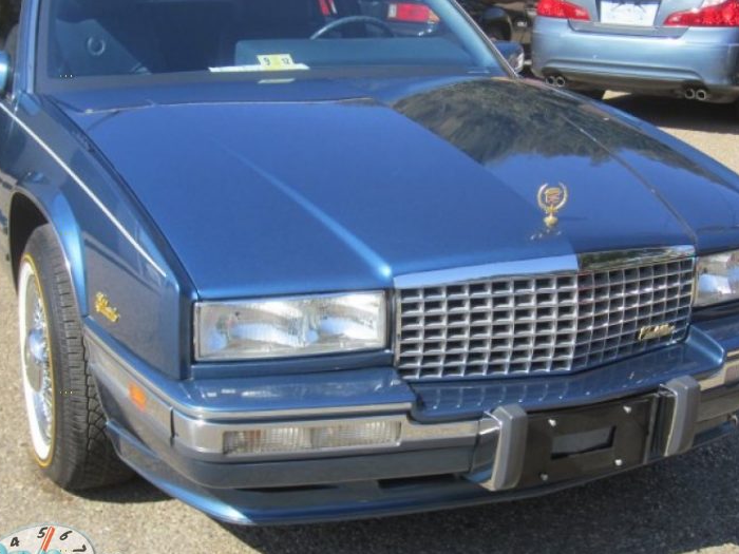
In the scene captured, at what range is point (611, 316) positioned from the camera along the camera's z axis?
10.3ft

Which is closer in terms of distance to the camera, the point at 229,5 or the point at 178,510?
the point at 178,510

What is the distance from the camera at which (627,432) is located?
307cm

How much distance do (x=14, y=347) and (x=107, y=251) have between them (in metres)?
1.93

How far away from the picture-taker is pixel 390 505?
2.96 m

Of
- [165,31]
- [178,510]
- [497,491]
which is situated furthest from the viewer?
[165,31]

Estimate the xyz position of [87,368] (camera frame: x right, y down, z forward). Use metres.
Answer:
(-0.76, 0.25, 3.25)

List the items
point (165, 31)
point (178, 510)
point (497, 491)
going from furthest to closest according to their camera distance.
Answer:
1. point (165, 31)
2. point (178, 510)
3. point (497, 491)

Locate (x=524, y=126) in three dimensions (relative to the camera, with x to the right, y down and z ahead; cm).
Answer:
(49, -48, 384)

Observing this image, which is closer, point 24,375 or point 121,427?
point 121,427

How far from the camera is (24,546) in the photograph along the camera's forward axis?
3.34 metres

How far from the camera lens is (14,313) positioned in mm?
5259

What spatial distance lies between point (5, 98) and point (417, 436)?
7.21ft

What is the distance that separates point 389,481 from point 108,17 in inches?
85.1

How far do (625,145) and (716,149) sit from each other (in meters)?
5.73

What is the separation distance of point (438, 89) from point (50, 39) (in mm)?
1358

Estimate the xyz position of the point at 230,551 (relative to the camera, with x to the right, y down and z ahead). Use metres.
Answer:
(-0.38, 0.76, 3.36)

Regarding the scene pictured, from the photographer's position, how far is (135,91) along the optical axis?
400cm

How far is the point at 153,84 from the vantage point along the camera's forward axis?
4085 millimetres

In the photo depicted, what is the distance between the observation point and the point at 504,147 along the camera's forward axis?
3615mm

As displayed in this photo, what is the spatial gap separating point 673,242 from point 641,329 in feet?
0.83

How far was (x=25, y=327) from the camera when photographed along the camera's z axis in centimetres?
388

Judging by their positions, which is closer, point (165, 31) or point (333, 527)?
point (333, 527)
